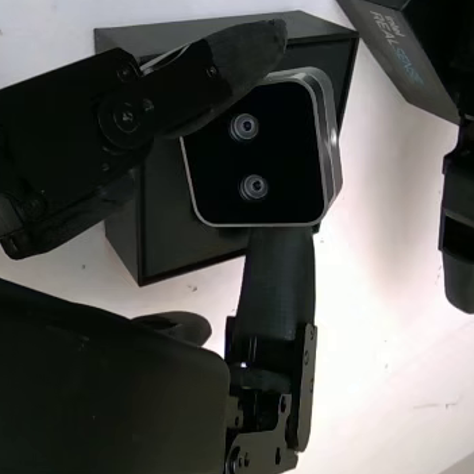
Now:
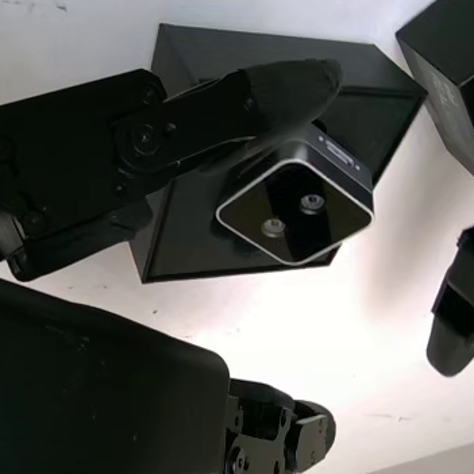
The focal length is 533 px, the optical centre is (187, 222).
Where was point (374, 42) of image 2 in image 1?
[298, 7]
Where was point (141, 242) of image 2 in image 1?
[126, 244]
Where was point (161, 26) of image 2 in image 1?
[95, 31]
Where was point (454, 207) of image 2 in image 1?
[430, 158]
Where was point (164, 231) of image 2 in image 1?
[146, 224]
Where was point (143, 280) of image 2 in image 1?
[139, 282]
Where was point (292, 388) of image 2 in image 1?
[328, 392]
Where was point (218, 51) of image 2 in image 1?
[151, 37]
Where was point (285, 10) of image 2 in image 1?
out of view
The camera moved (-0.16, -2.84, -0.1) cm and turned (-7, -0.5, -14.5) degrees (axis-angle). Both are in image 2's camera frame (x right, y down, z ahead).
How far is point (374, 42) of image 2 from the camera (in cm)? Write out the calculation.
Same point in image 1: (298, 7)
Lens distortion: small
Without the rotation = (298, 7) rotated by (7, 0.5, 14.5) degrees = (371, -35)
Disparity in y = -35 − 42 = -77 px
Pixels from centre = -35 − 222 = -257 px
Depth = (focal length × move down − pixels from centre × move ahead) ÷ disparity = (533 × (-2.84) − (-257) × (-0.1)) ÷ (-77) = (-1513.72 − 25.7) ÷ (-77) = -1539.42 ÷ (-77) = 20.0 cm
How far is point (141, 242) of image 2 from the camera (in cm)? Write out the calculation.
Same point in image 1: (126, 244)
Lens distortion: small
Without the rotation = (126, 244) rotated by (7, 0.5, 14.5) degrees = (135, 164)
Disparity in y = 164 − 242 = -78 px
Pixels from centre = 164 − 222 = -58 px
Depth = (focal length × move down − pixels from centre × move ahead) ÷ disparity = (533 × (-2.84) − (-58) × (-0.1)) ÷ (-78) = (-1513.72 − 5.8) ÷ (-78) = -1519.52 ÷ (-78) = 19.5 cm
